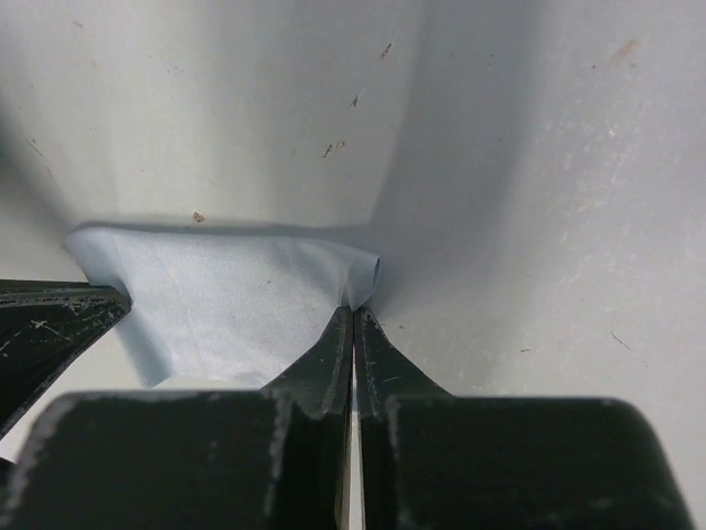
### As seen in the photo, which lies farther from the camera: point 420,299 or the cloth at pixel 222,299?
the cloth at pixel 222,299

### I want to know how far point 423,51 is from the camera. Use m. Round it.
~0.11 m

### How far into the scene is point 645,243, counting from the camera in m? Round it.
~0.11 m

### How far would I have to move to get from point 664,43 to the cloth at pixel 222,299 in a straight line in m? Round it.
~0.15 m

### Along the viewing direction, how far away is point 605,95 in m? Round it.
~0.10 m

